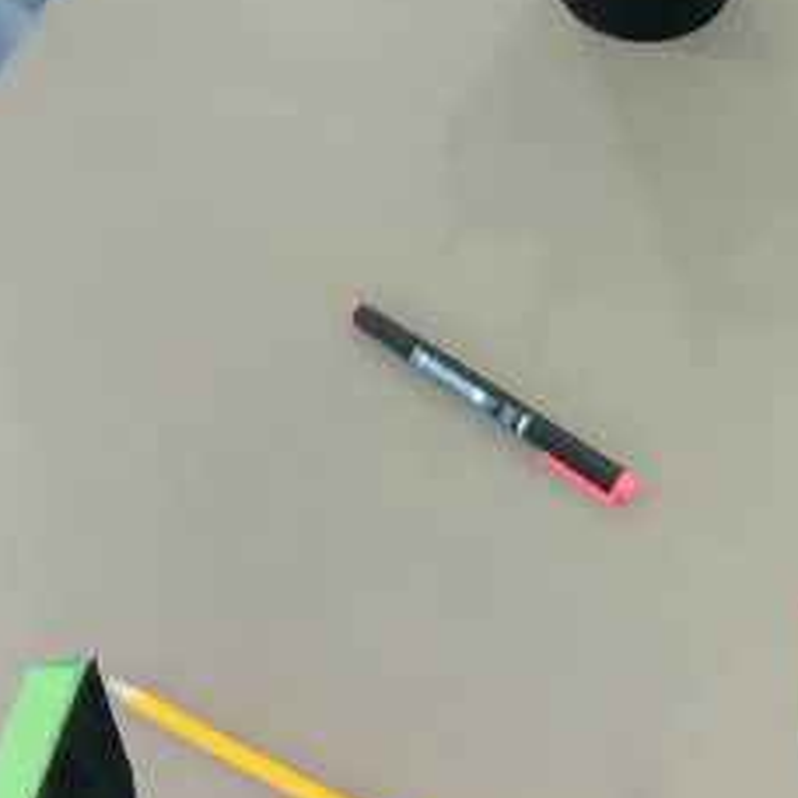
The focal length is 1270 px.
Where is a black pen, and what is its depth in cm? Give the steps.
Pixel: (589, 467)
Edges: (353, 311), (630, 496)
Size in pixels = √((630 − 353)² + (496 − 311)²) = 333 px
True size ≈ 13.4 cm
Depth = focal length × true size / size in pixels = 1270 × 13.4 / 333 = 51.1 cm
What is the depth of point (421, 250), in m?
0.532
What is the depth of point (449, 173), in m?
0.545
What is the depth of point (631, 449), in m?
0.484
